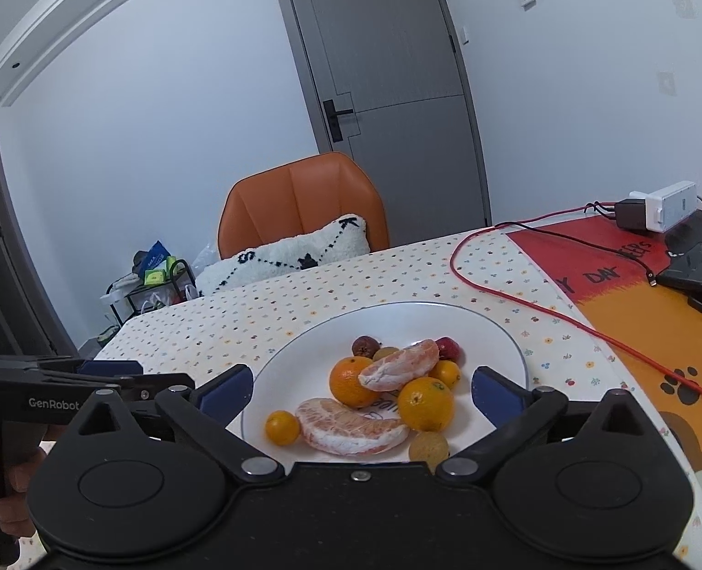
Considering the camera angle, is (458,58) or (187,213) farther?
(187,213)

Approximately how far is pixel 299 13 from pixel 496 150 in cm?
131.6

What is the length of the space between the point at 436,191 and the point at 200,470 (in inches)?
78.50

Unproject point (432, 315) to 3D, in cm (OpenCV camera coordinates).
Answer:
(7.4, 2.7, 30.4)

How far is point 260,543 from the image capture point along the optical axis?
0.124 ft

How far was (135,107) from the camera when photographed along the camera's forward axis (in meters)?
1.601

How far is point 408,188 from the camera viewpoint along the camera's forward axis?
1.881 m

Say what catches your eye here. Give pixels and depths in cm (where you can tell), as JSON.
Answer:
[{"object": "white plate", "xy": [304, 350], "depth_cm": 30.9}, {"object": "charger", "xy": [658, 210]}, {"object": "red cable", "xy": [510, 297]}]

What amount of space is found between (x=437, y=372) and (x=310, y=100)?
1797 mm

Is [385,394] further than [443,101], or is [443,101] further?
[443,101]

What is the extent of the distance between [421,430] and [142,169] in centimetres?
223.9

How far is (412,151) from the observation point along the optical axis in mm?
1788

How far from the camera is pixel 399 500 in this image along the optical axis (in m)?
0.048

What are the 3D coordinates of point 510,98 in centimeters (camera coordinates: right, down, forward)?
(67.9, -80.5, 119.1)

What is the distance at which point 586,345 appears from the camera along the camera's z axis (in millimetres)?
244

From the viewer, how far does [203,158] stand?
5.842 ft

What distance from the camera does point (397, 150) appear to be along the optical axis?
1.788 metres

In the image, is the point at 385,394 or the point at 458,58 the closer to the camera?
the point at 385,394
